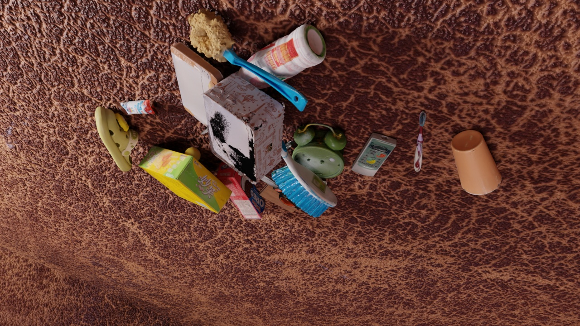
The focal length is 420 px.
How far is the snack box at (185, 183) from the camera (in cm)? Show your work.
Edges: (149, 149), (224, 205)
Real span parallel to the image plane ≈ 23.5 cm
Apparent span = √((224 − 149)² + (205 − 149)²) = 94 px
Depth = focal length × real span / apparent span = 420 × 23.5 / 94 = 105.0 cm
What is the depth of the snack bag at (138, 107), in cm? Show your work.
Edges: (120, 107), (153, 107)
Real span parallel to the image plane ≈ 7.5 cm
Apparent span = 153 − 120 = 33 px
Depth = focal length × real span / apparent span = 420 × 7.5 / 33 = 95.5 cm
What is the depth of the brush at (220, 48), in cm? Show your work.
Edges: (196, 12), (300, 111)
Real span parallel to the image plane ≈ 24.3 cm
Apparent span = √((300 − 196)² + (111 − 12)²) = 144 px
Depth = focal length × real span / apparent span = 420 × 24.3 / 144 = 70.9 cm
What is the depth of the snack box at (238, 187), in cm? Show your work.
Edges: (221, 164), (261, 217)
Real span parallel to the image plane ≈ 18.2 cm
Apparent span = √((261 − 221)² + (217 − 164)²) = 66 px
Depth = focal length × real span / apparent span = 420 × 18.2 / 66 = 115.8 cm
